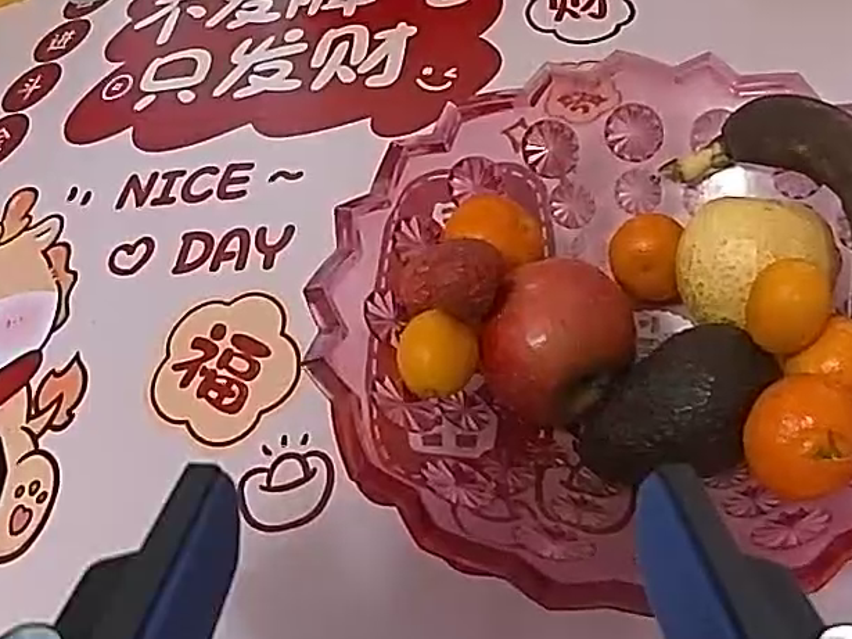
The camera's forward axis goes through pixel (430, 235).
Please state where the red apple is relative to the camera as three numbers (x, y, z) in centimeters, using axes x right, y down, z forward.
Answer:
(4.7, 2.9, 31.8)
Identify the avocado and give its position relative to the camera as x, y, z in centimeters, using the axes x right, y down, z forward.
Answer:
(8.9, 5.2, 29.9)
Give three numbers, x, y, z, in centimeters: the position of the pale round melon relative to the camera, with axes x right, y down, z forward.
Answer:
(12.0, -0.2, 31.2)
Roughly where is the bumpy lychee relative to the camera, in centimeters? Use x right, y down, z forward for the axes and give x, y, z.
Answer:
(0.6, 0.7, 32.9)
